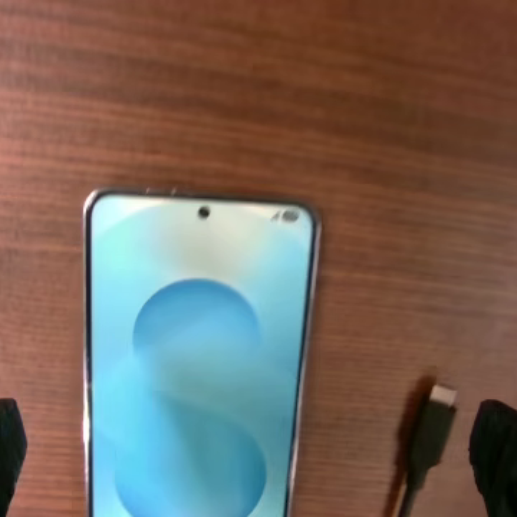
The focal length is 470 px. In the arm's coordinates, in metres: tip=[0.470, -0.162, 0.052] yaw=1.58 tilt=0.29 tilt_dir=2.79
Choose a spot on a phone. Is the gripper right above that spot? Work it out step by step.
Phone: at (203, 260)
Spot straight below the gripper: (232, 335)
Error right in the picture ~ -0.009 m
Error up in the picture ~ 0.024 m
Picture right, in the arm's axes = (cos(yaw), sin(yaw)) = (cos(1.58), sin(1.58)) = (-0.009, 1.000)
Picture up, in the arm's axes = (-sin(yaw), cos(yaw)) = (-1.000, -0.009)
Move = error right * picture right + error up * picture up = -0.009 * (-0.009, 1.000) + 0.024 * (-1.000, -0.009) = (-0.024, -0.009) m
Goal = tip + move = (0.470, -0.162) + (-0.024, -0.009) = (0.446, -0.171) m
Length of the move = sqrt((-0.024)**2 + (-0.009)**2) = 0.026 m
Lined up (within 0.02 m)? 0.026 >= 0.02, so no
